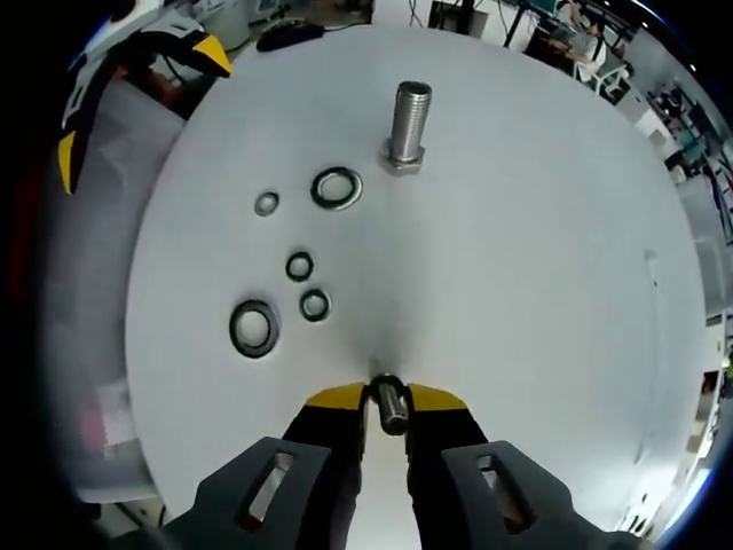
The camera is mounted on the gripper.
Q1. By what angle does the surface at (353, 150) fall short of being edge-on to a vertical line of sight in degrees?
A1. Approximately 90°.

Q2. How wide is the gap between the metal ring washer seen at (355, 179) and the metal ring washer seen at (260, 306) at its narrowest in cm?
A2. Approximately 7 cm.

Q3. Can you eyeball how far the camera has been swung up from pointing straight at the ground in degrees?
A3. Approximately 14°.

